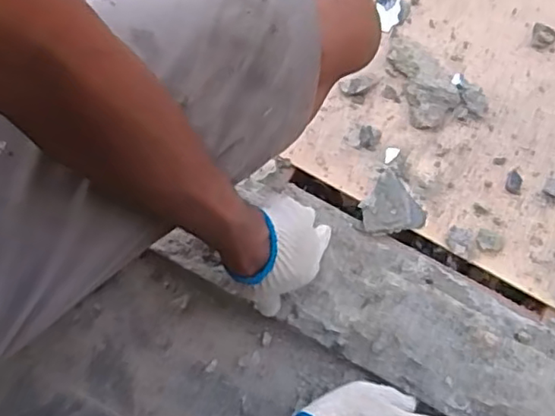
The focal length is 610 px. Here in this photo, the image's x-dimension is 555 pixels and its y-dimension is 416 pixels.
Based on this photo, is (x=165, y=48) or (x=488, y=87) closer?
(x=165, y=48)

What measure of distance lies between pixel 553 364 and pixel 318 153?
40.1cm

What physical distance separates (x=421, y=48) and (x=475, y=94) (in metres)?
0.106

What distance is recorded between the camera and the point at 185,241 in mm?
683

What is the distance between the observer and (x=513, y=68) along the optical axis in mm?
857

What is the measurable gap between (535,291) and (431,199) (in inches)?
7.03

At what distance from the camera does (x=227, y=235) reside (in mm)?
472

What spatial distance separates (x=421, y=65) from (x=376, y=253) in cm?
33.4

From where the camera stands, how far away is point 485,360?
2.007 ft

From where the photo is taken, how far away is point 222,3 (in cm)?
44.8

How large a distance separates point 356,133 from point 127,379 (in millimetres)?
432

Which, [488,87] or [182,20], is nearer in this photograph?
[182,20]

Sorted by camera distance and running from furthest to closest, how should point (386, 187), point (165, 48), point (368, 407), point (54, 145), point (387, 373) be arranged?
1. point (386, 187)
2. point (387, 373)
3. point (368, 407)
4. point (165, 48)
5. point (54, 145)

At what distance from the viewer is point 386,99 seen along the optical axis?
2.821ft

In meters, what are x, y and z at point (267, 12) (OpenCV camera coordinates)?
(-0.007, -0.148, 0.449)

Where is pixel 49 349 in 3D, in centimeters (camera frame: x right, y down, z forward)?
(-24.0, 14.8, 68.2)

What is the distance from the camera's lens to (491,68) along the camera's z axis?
2.818 ft

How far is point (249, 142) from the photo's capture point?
47.9cm

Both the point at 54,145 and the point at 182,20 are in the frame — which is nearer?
the point at 54,145

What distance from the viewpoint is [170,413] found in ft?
2.147

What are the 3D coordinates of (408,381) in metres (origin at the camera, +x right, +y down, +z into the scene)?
(0.132, 0.172, 0.612)

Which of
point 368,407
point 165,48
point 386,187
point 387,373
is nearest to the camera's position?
point 165,48

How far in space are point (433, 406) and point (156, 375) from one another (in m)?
0.287
